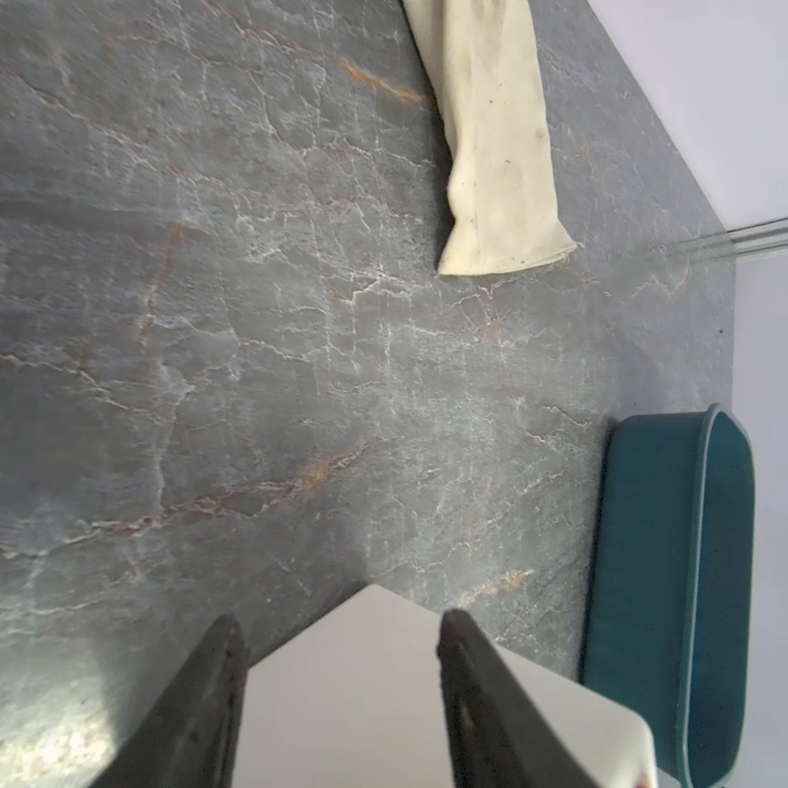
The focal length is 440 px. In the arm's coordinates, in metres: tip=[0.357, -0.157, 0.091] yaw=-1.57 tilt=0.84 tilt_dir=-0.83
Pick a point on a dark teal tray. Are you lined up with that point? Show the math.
Dark teal tray: at (667, 616)
Spot straight below the gripper: (198, 556)
Gap right in the image ≈ 0.284 m
Gap up in the image ≈ -0.076 m
Image right, in the arm's axes = (cos(yaw), sin(yaw)) = (cos(-1.57), sin(-1.57)) = (0.001, -1.000)
Image up, in the arm's axes = (-sin(yaw), cos(yaw)) = (1.000, 0.001)
Move = gap right * image right + gap up * image up = 0.284 * (0.001, -1.000) + (-0.076) * (1.000, 0.001) = (-0.076, -0.284) m
Target = tip + move = (0.357, -0.157) + (-0.076, -0.284) = (0.281, -0.441) m
Length of the move = sqrt((-0.076)^2 + (-0.284)^2) = 0.294 m
Lined up (within 0.02 m)? 0.294 >= 0.02, so no
